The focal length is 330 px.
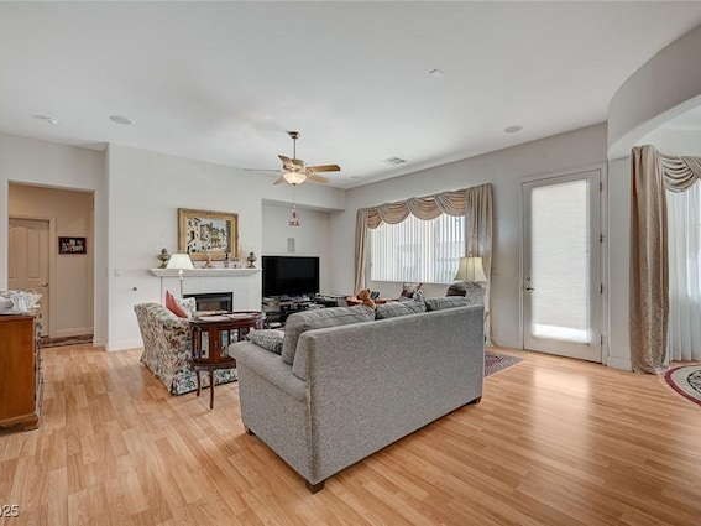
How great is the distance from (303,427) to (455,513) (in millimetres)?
891

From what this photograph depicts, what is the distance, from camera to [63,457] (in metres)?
2.19

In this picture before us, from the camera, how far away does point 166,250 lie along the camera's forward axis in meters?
5.30

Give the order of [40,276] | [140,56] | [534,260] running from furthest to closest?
[40,276], [534,260], [140,56]

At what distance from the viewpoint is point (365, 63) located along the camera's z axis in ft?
9.56

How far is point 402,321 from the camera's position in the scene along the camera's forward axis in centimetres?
233

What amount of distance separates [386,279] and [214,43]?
5.31 meters

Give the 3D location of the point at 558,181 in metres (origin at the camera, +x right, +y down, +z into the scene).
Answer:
(2.82, -1.11, 4.60)

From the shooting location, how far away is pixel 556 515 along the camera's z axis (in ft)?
5.64

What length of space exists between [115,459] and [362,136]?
14.0 ft

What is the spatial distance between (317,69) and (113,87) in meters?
2.07

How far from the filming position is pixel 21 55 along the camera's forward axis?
276 centimetres

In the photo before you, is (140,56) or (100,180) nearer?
(140,56)

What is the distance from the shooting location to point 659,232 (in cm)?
400

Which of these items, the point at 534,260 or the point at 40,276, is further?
the point at 40,276

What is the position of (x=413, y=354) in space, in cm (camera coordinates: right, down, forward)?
(45, 66, 241)

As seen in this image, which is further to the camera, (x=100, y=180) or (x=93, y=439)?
(x=100, y=180)

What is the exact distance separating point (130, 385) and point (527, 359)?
15.7ft

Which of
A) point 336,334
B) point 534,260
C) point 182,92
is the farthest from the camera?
point 534,260

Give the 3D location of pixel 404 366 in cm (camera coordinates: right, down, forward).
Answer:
(38, 73, 235)

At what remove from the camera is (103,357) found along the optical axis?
15.0ft

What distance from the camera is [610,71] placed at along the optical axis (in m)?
3.11

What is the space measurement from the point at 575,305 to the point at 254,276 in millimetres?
5161
